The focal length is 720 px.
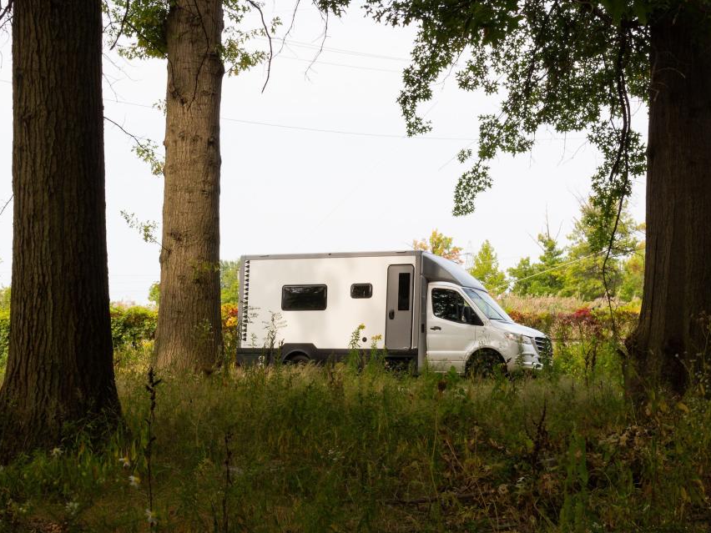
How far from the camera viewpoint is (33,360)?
16.9ft

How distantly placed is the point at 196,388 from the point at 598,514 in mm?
4120

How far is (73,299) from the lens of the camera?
5216 millimetres

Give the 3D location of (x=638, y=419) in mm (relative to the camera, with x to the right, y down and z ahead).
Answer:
(2181, 1176, 5498)

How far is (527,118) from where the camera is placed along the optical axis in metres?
9.81

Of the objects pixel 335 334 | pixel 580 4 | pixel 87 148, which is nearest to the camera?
pixel 87 148

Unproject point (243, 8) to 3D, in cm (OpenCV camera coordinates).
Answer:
(-194, -446, 1258)

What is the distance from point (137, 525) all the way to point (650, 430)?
11.2ft

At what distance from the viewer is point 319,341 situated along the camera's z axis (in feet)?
50.7

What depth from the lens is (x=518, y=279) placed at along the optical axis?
46180 mm

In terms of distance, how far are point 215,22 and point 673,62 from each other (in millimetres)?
5966

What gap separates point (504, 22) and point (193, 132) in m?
5.10

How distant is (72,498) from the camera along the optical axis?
433 centimetres

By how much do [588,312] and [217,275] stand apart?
1354 cm

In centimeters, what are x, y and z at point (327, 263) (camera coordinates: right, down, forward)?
(-60, -5, 1547)

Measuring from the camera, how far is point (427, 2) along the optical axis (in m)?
9.30

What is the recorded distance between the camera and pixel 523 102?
9.90m

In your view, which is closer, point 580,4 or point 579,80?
point 580,4

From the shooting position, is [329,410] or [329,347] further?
[329,347]

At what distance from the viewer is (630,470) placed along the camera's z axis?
14.2 feet

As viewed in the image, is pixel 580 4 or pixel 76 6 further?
pixel 580 4

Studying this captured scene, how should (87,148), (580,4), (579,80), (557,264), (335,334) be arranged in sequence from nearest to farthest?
(87,148) < (580,4) < (579,80) < (335,334) < (557,264)

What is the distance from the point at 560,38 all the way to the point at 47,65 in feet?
19.6
